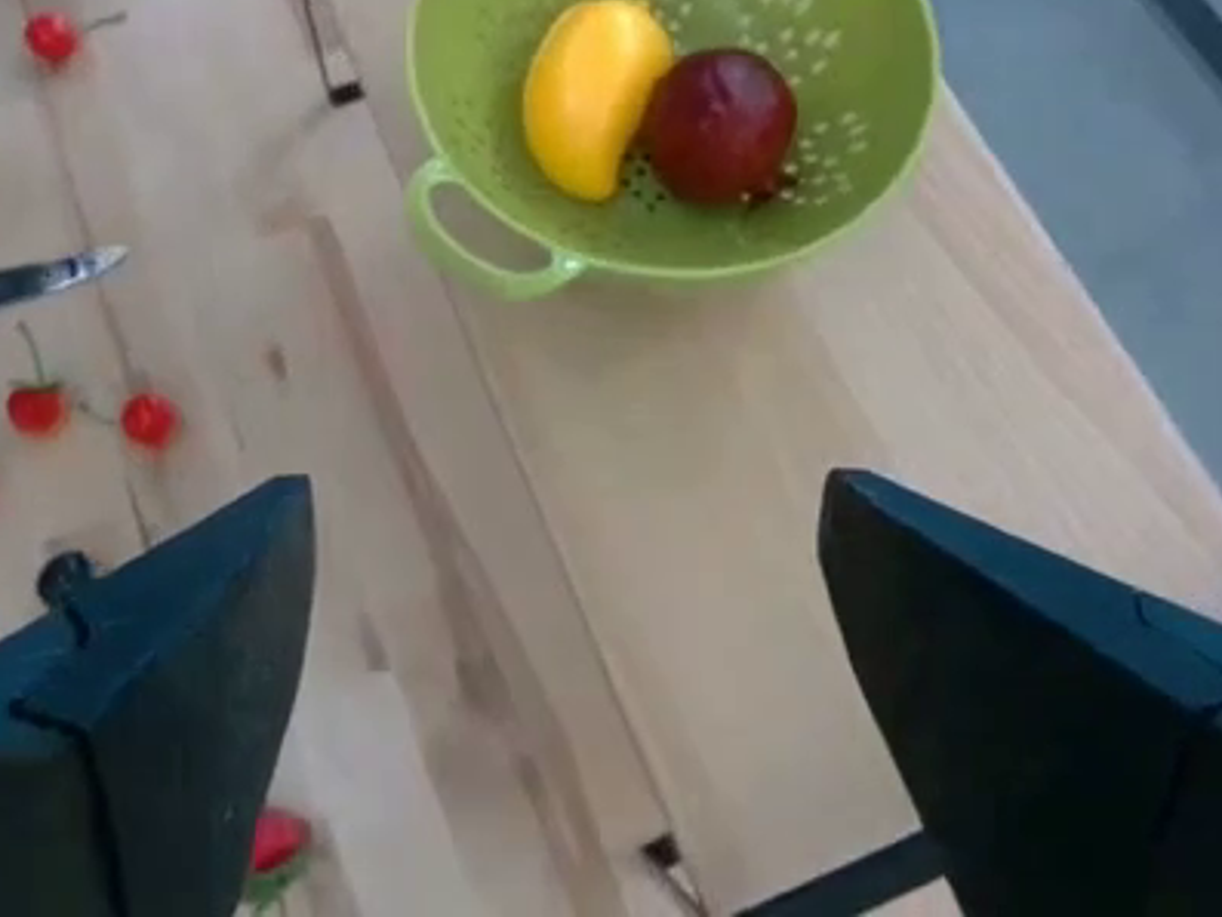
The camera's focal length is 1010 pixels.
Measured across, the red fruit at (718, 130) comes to 0.045 metres.
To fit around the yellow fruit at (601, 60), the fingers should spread 0.038 metres.
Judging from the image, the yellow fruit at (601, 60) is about 0.062 metres long.
